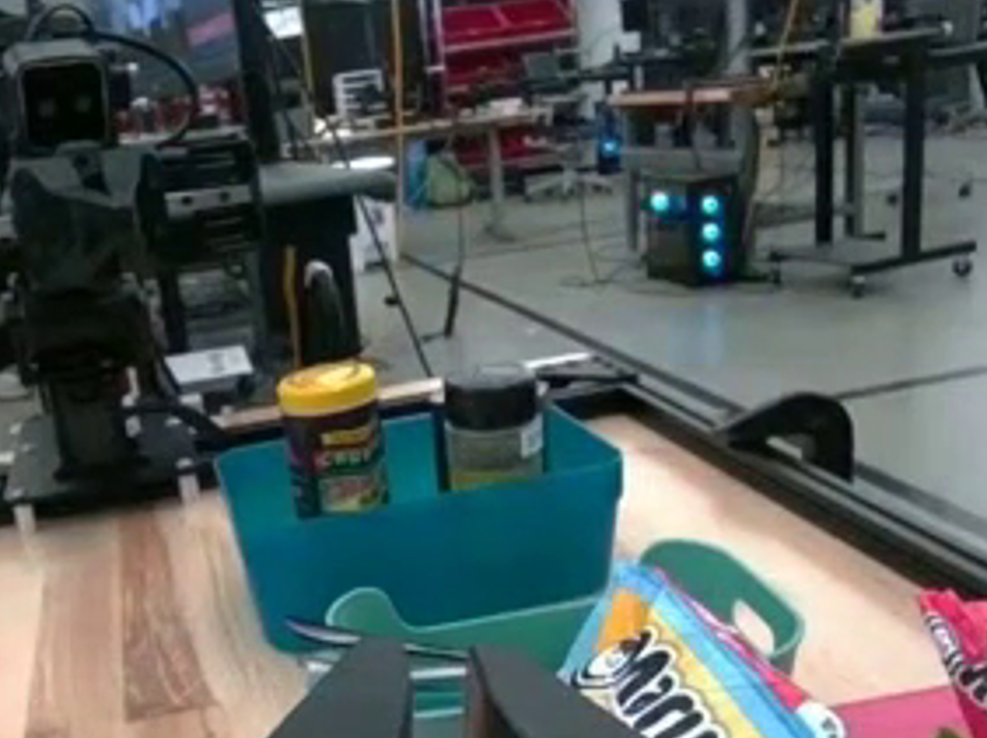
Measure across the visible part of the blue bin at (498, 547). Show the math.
Physical span ~ 17.8 cm
Edge pixels: (242, 552), (621, 485)
Span in pixels = sqrt((621 - 242)**2 + (552 - 485)**2) = 385 px
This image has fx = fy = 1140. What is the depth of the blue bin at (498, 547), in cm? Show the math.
Distance = focal length * physical span / span in pixels = 1140 * 17.8 / 385 = 52.7 cm
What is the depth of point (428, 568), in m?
0.521
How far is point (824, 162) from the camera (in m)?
4.754
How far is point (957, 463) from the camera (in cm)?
283.5
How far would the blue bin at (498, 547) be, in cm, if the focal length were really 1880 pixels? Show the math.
Distance = focal length * physical span / span in pixels = 1880 * 17.8 / 385 = 86.9 cm
